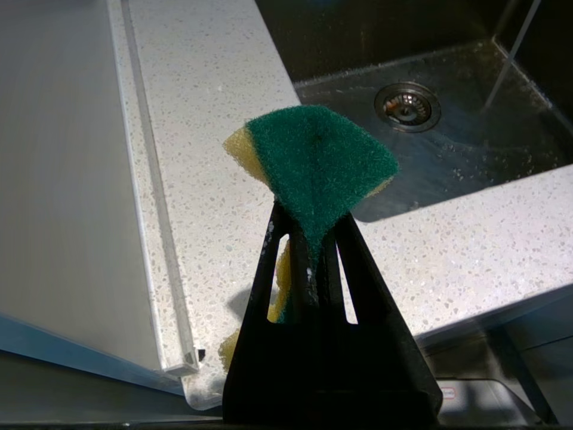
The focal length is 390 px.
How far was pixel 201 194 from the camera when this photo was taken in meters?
0.319

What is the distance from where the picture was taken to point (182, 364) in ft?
0.817

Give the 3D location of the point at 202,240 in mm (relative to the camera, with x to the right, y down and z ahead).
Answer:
(-67, 20, 304)

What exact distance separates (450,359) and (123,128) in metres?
1.056

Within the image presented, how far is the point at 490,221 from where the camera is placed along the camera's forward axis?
330 mm

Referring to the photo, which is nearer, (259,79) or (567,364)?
(259,79)

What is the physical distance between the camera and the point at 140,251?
11.15 inches

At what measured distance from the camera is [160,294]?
0.897 feet

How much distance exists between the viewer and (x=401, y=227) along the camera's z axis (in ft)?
1.049

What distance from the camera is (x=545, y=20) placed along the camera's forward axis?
663 millimetres

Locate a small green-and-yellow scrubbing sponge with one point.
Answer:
(317, 160)

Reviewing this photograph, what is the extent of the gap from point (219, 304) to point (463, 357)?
1010 mm

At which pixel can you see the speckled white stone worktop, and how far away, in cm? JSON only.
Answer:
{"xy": [203, 120], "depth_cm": 35.2}

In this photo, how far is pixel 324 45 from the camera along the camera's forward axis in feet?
2.118

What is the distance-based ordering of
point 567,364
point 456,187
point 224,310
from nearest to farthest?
1. point 224,310
2. point 456,187
3. point 567,364

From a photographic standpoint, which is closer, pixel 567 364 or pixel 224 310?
pixel 224 310

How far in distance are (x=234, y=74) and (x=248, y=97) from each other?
32 mm

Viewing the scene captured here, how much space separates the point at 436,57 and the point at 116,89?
60.4 centimetres

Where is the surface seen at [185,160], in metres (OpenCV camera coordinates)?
(-0.087, -0.046, 0.333)
